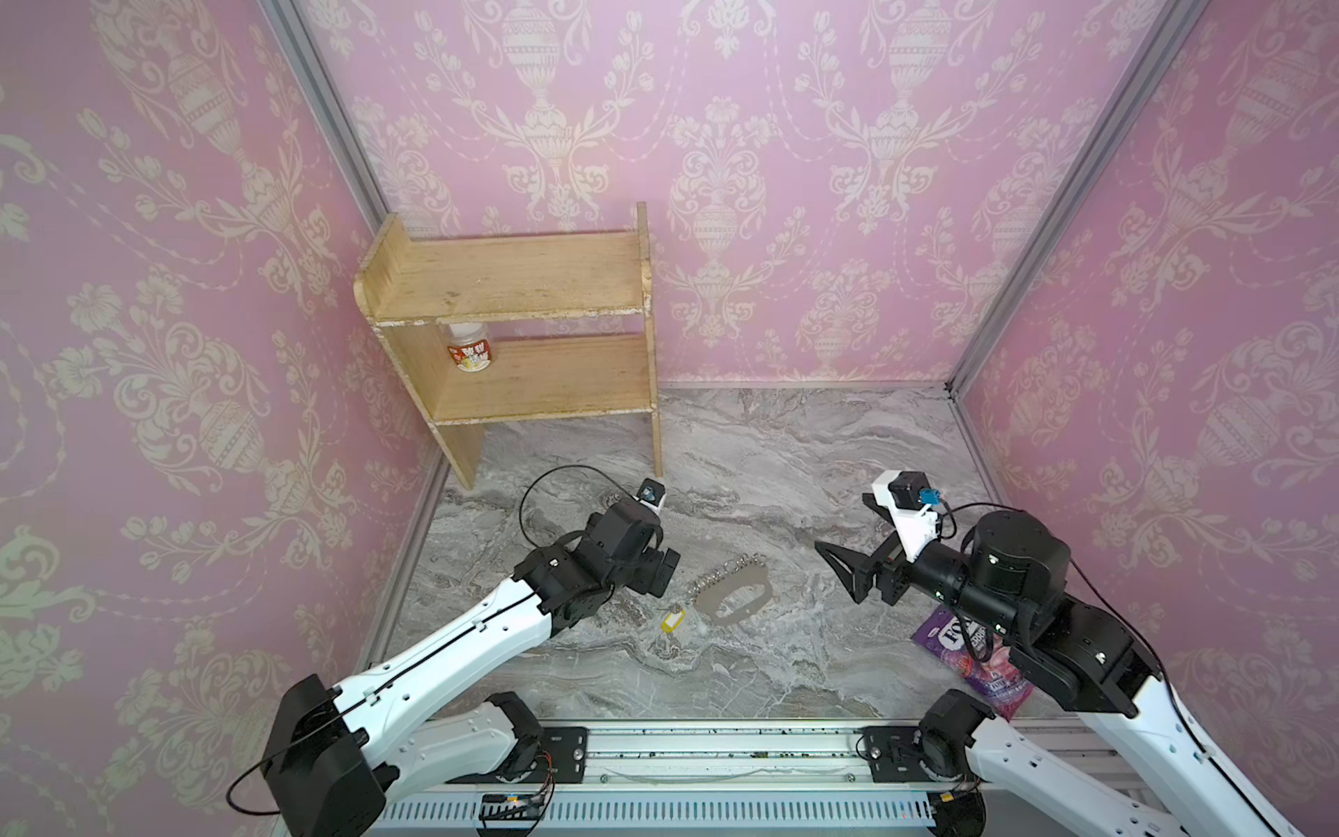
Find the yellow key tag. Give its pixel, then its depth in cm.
(671, 622), 87.2 cm
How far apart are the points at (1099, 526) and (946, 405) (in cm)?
43.0
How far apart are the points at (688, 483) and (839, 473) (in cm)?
31.3
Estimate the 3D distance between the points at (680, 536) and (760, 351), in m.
0.480
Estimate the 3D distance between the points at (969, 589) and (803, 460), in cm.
59.9
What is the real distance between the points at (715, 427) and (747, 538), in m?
0.286
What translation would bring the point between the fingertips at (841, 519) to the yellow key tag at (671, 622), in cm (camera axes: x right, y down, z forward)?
-21.5, 21.0, 23.2
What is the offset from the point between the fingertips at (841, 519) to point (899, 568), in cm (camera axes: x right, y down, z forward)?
3.2, 3.5, -9.6
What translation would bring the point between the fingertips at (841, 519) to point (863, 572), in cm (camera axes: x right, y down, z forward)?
-0.9, 3.9, -10.2
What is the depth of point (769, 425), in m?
1.163
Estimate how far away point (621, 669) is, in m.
0.826
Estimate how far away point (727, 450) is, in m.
1.118
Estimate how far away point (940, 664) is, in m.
0.826
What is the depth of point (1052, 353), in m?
0.968
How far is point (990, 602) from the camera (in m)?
0.495
